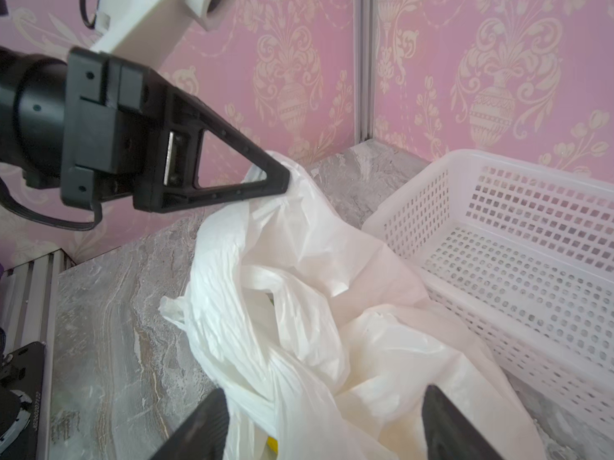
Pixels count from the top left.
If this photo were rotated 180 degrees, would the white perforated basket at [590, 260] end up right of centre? no
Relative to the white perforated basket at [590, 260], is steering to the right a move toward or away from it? toward
